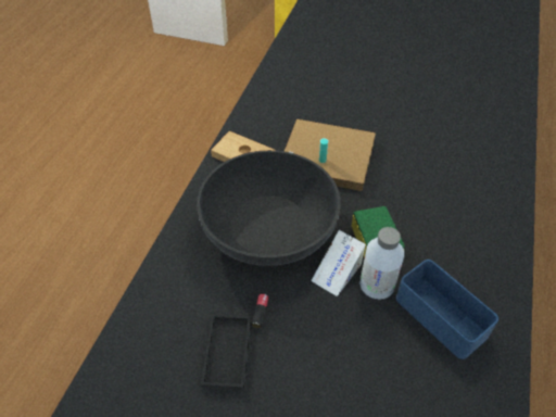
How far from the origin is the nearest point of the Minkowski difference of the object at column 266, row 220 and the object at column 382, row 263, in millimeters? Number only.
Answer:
63
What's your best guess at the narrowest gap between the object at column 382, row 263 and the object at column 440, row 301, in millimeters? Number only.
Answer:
8
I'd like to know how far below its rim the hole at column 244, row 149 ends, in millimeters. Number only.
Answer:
11
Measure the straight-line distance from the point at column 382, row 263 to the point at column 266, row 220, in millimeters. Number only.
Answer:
234
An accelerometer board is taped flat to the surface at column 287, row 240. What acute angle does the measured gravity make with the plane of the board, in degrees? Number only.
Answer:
90
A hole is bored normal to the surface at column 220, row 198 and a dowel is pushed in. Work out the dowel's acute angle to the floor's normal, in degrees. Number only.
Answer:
44
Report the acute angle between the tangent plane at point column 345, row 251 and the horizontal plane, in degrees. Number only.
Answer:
36
